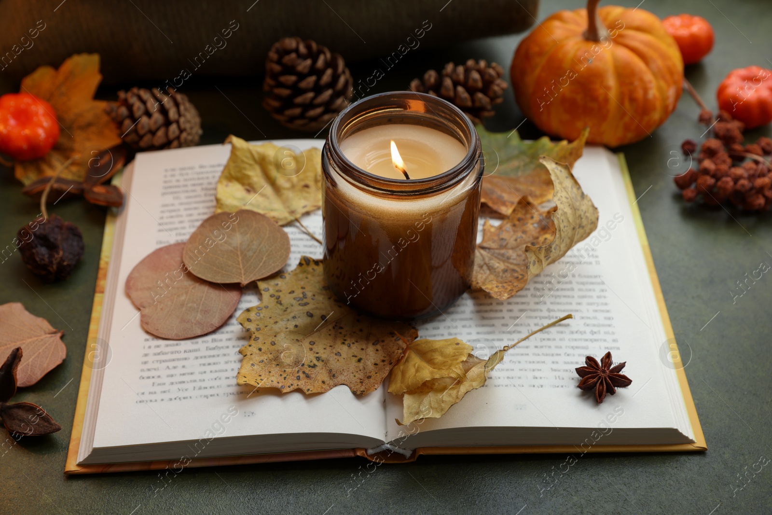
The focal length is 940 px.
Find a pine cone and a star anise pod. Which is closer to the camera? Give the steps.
Pine cone: pixel (466, 87), depth ≈ 52.6 cm
Star anise pod: pixel (602, 377), depth ≈ 42.2 cm
Compare the depths: 42.2 < 52.6
Closer to the camera: star anise pod
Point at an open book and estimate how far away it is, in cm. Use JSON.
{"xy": [339, 422], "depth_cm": 41.5}
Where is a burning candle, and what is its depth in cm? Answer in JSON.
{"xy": [397, 209], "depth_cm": 39.3}
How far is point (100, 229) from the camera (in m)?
0.506
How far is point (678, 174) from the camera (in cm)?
53.8
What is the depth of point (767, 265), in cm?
49.8
